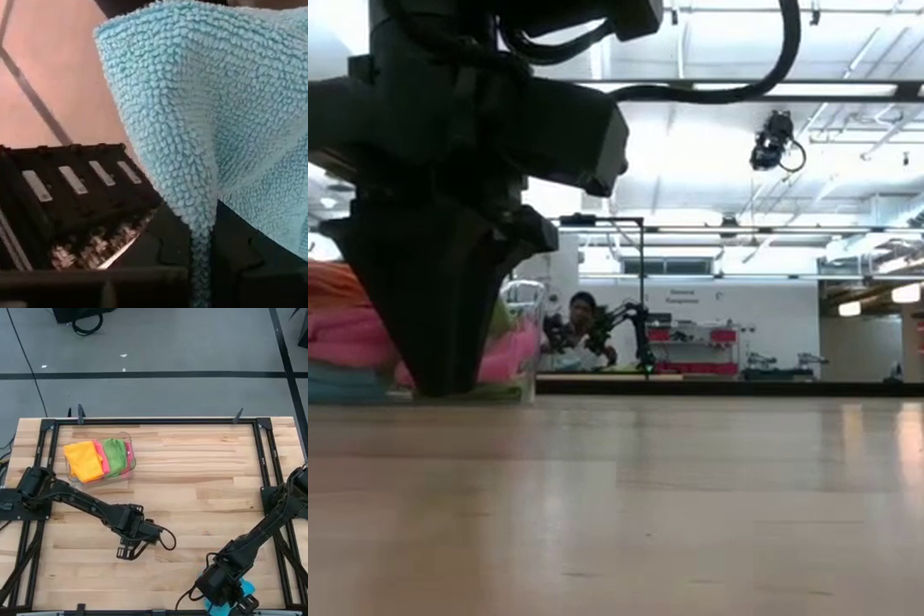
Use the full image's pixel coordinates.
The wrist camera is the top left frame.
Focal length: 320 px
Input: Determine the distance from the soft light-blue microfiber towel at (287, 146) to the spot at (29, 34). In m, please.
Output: 1.978 meters
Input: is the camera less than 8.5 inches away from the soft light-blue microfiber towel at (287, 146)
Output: yes
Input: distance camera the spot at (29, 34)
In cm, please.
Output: 181.4 centimeters
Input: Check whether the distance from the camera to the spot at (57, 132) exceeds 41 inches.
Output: yes
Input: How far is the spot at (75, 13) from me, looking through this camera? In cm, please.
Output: 153.2 centimeters
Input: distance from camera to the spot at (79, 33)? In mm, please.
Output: 1530 millimeters
